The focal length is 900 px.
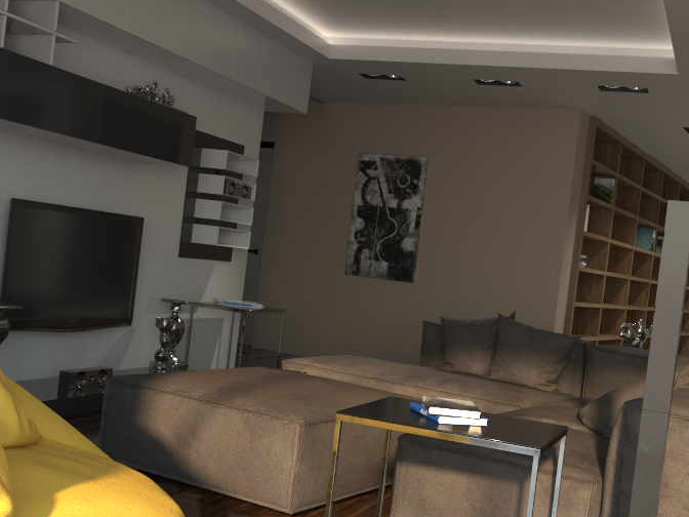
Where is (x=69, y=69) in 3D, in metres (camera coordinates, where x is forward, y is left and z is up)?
(5.31, 1.55, 1.07)

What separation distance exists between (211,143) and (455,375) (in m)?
2.77

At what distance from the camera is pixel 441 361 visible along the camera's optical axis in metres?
5.45

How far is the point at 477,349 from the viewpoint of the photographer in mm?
5144

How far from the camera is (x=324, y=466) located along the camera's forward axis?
349cm

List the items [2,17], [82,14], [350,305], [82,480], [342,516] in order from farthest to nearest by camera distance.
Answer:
[350,305] → [82,14] → [2,17] → [342,516] → [82,480]

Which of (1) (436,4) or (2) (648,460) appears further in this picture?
(1) (436,4)

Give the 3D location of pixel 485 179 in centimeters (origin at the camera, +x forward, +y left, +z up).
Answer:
(798, -126, 71)

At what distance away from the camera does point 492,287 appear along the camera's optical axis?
25.8 ft

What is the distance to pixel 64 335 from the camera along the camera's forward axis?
18.0ft

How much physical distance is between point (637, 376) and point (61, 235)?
328 cm

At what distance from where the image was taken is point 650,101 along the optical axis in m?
6.85

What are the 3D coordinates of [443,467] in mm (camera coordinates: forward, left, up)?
(3154, -349, -738)

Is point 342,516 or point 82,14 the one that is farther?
point 82,14

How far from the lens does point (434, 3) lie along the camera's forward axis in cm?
578

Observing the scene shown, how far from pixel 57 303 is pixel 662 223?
803 cm

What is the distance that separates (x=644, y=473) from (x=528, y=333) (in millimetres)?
2624

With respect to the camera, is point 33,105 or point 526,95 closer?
point 33,105

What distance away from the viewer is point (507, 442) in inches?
94.4

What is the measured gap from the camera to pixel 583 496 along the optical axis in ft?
9.38

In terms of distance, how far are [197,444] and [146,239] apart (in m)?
2.74

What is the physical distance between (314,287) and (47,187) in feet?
13.0

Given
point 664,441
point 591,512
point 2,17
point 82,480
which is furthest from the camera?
point 2,17
